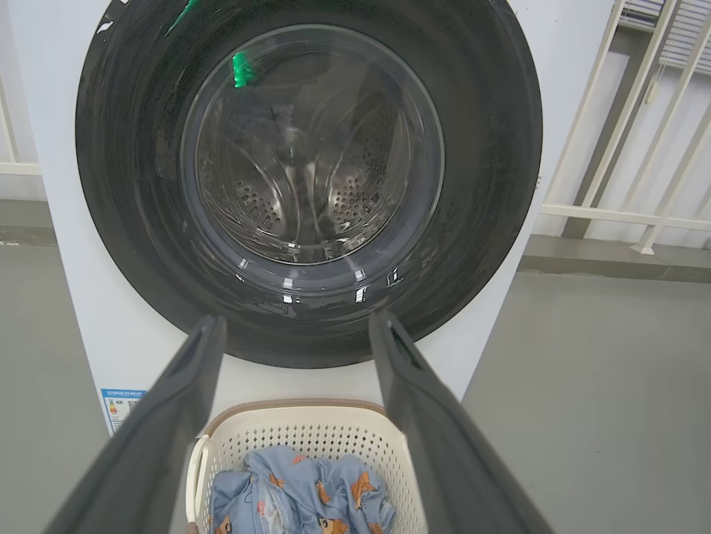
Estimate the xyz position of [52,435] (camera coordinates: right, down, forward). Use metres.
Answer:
(-0.487, 0.275, 0.526)

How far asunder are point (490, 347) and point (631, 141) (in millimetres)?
1036

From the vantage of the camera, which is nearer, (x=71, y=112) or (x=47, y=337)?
(x=71, y=112)

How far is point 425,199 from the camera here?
0.459 metres

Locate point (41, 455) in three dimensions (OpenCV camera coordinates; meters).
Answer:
(-0.480, 0.291, 0.495)

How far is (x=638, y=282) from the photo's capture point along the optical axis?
1474 mm

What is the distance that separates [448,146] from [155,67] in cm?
30.0

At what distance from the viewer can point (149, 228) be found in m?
0.374

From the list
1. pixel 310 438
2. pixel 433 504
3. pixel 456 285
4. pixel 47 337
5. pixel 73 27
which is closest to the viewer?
pixel 433 504

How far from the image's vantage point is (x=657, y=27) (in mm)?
1168

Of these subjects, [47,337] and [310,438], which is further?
[47,337]

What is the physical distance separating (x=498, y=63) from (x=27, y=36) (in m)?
0.431

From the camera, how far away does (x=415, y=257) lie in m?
0.463

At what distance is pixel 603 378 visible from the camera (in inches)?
36.57

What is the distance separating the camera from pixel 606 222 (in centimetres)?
159.7

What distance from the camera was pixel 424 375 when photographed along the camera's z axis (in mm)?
83

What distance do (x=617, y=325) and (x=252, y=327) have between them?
115.5 centimetres

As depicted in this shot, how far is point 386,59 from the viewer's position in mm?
360

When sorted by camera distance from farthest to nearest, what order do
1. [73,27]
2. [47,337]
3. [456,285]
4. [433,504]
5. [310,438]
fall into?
[47,337] > [310,438] > [456,285] > [73,27] > [433,504]

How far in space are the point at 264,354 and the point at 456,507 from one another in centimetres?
43.2

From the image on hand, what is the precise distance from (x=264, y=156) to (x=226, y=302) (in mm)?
181

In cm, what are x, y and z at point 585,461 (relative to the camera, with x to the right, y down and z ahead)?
(40.9, 34.8, 69.8)

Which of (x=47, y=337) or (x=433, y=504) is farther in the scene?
(x=47, y=337)
